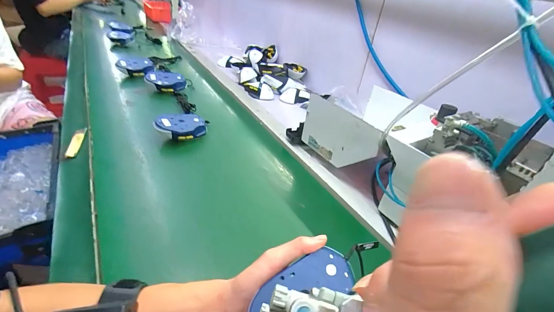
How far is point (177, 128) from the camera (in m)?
0.630
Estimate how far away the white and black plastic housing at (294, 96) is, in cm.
93.7
